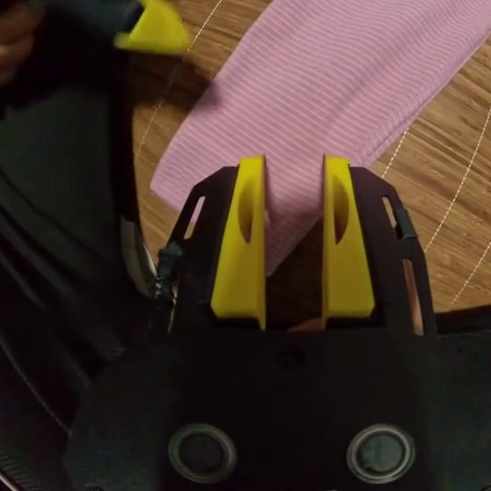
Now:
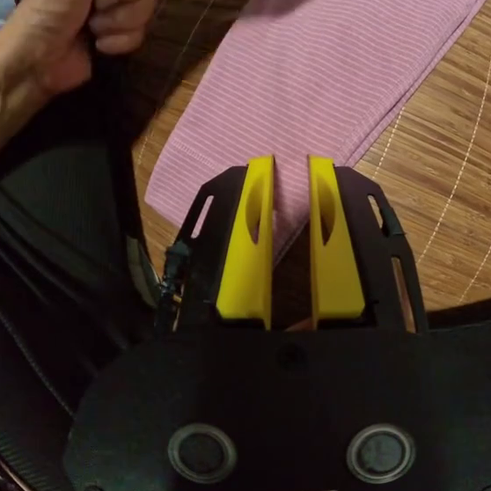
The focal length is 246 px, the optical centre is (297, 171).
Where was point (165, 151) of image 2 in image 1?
[177, 138]
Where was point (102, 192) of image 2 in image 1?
[102, 171]
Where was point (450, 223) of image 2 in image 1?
[450, 225]
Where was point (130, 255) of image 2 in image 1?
[125, 239]
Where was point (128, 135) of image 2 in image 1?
[132, 114]
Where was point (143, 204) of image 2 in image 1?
[146, 188]
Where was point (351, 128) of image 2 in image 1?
[366, 126]
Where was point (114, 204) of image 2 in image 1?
[113, 185]
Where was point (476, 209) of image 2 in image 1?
[475, 214]
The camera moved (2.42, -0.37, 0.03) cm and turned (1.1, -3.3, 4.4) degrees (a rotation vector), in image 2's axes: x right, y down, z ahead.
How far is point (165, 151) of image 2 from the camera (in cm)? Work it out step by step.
In image 1: (177, 138)
Lens distortion: too large to triangulate
Depth ~ 24.7 cm
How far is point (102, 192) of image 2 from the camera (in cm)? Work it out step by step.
In image 1: (102, 171)
Lens distortion: too large to triangulate
Depth ~ 22.5 cm
